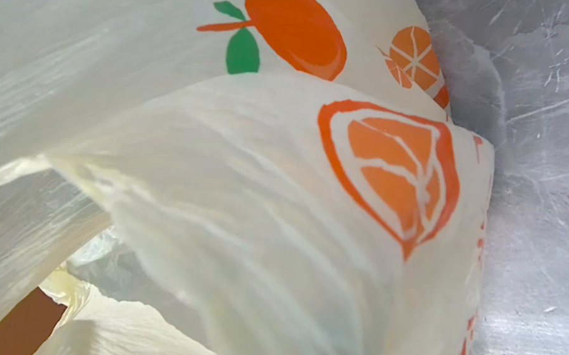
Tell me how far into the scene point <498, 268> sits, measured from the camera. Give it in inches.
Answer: Roughly 11.1 inches.
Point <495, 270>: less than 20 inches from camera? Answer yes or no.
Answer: yes
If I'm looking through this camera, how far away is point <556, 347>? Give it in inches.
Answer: Somewhere near 10.4 inches.
